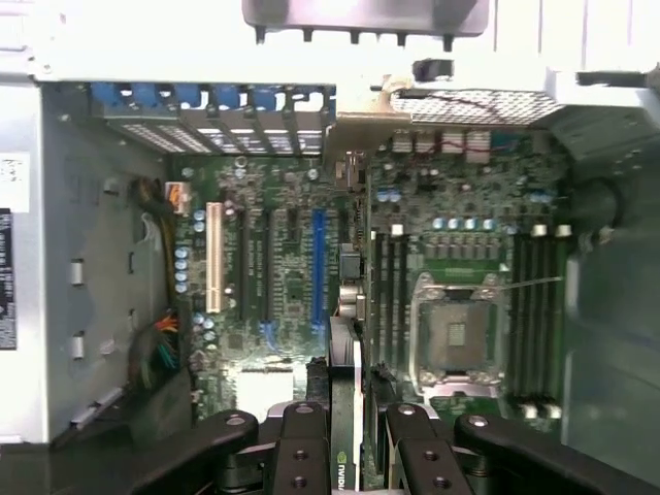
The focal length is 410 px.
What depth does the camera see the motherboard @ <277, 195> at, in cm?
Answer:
32.6 cm
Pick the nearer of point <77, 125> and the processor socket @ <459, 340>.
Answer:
point <77, 125>
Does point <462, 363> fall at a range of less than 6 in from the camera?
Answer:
no
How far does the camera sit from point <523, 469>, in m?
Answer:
0.087 m
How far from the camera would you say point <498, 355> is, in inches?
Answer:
13.2 in
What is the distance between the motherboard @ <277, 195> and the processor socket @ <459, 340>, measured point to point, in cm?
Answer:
19.0 cm
